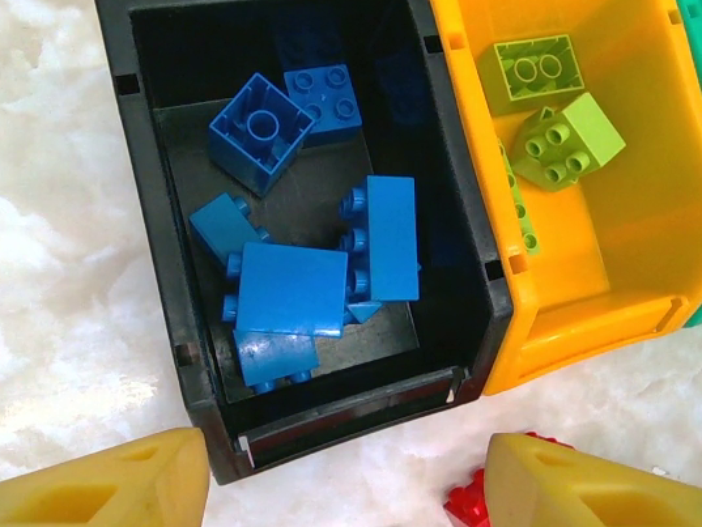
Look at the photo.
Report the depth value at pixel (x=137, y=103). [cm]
16.6 centimeters.
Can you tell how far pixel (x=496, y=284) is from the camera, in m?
0.190 meters.
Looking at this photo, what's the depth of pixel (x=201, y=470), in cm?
9.1 centimeters.
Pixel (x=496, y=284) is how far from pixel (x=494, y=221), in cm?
2.4 centimeters.
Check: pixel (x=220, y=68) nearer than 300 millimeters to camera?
Yes.
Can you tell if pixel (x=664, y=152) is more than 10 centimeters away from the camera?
Yes.
